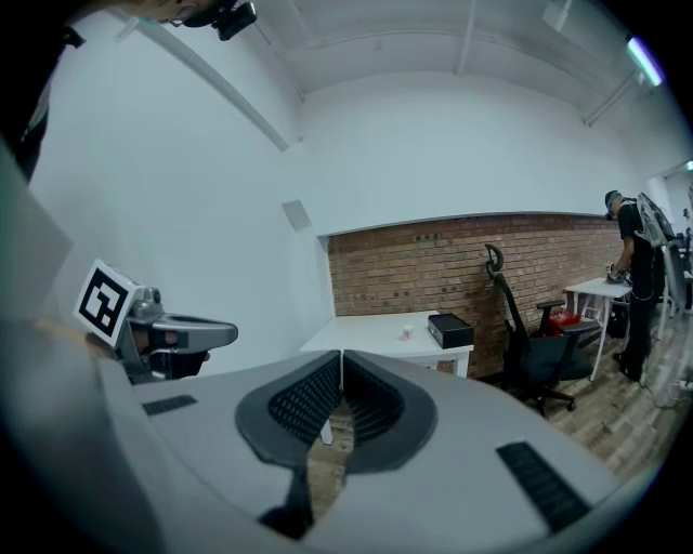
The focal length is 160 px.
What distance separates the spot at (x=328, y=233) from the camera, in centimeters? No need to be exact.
The spot at (x=328, y=233) sits about 118 cm away.

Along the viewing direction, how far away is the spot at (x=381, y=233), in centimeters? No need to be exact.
Its depth is about 124 cm.

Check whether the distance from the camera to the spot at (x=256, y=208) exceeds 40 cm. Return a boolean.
true

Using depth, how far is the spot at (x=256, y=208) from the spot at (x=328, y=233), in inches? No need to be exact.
Around 21 in.

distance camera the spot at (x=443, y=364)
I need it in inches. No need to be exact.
Depth: 44 in.

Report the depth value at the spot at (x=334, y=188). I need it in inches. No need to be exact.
Depth: 46 in.

